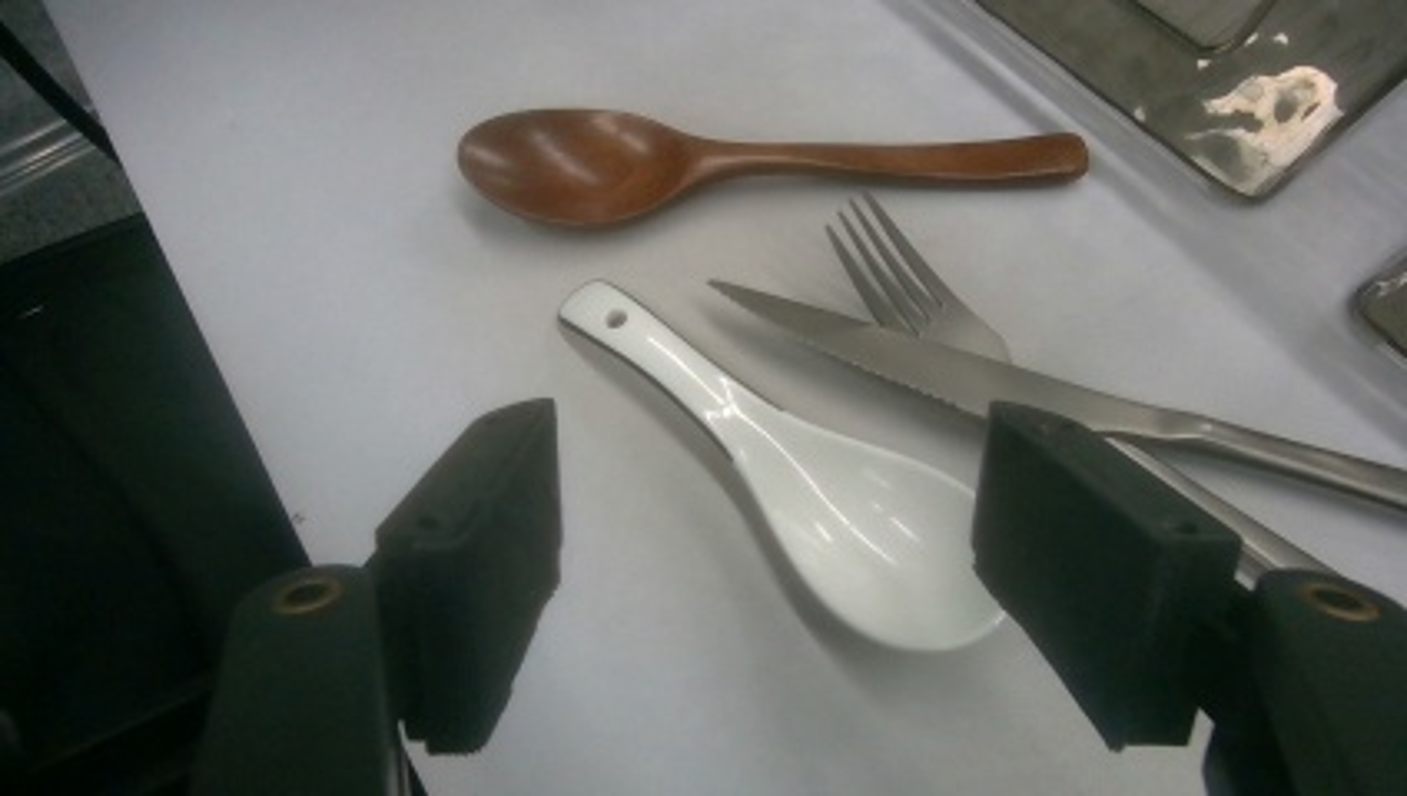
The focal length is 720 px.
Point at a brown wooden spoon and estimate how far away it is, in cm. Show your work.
Pixel: (569, 167)
Edges: (459, 167), (1086, 167)
Apparent span = 1086 - 459 = 627 px
Real span ≈ 18.1 cm
Depth = focal length * real span / apparent span = 720 * 18.1 / 627 = 20.8 cm
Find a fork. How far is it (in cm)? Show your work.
Pixel: (917, 306)
Edges: (837, 217), (956, 347)
Apparent span = sqrt((956 - 837)^2 + (347 - 217)^2) = 176 px
Real span ≈ 4.8 cm
Depth = focal length * real span / apparent span = 720 * 4.8 / 176 = 19.6 cm
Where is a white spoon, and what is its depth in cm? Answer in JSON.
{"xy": [867, 512], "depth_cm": 17.0}
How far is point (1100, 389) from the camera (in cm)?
19.1
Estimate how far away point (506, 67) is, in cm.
24.0
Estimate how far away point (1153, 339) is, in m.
0.196
